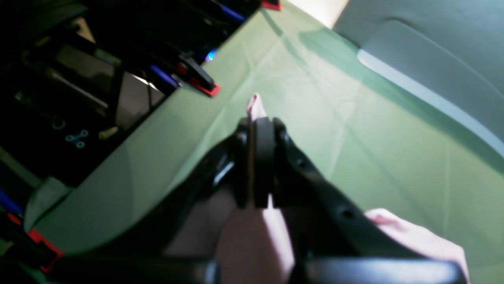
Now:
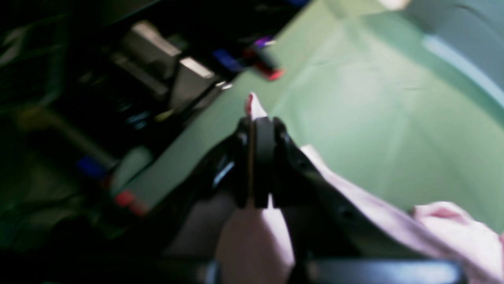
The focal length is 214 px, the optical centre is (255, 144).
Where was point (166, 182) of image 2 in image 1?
[83, 217]
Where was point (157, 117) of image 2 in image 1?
[102, 134]
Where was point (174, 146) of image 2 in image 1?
[95, 175]
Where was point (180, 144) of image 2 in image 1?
[103, 171]
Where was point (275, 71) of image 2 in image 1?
[214, 86]
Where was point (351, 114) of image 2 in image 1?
[290, 127]
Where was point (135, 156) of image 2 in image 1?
[45, 190]
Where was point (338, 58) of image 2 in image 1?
[278, 73]
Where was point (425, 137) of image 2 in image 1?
[360, 146]
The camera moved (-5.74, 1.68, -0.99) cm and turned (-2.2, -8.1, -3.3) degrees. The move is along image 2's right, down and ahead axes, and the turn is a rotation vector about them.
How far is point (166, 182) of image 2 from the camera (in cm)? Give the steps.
In image 1: (83, 217)
Lens distortion: small
Corrected for the turn = (83, 217) rotated by (2.2, 8.1, 3.3) degrees = (126, 193)
Disparity in x = 126 − 166 = -40 px
Pixels from centre = 126 − 255 = -129 px
Depth = (focal length × move right − pixels from centre × move ahead) ÷ disparity = (214 × (-5.74) − (-129) × (-0.99)) ÷ (-40) = (-1228.36 − 127.71) ÷ (-40) = -1356.07 ÷ (-40) = 33.9 cm
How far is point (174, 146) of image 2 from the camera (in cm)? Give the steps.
In image 1: (95, 175)
Lens distortion: small
Corrected for the turn = (95, 175) rotated by (2.2, 8.1, 3.3) degrees = (137, 157)
Disparity in x = 137 − 174 = -37 px
Pixels from centre = 137 − 255 = -118 px
Depth = (focal length × move right − pixels from centre × move ahead) ÷ disparity = (214 × (-5.74) − (-118) × (-0.99)) ÷ (-37) = (-1228.36 − 116.82) ÷ (-37) = -1345.18 ÷ (-37) = 36.4 cm
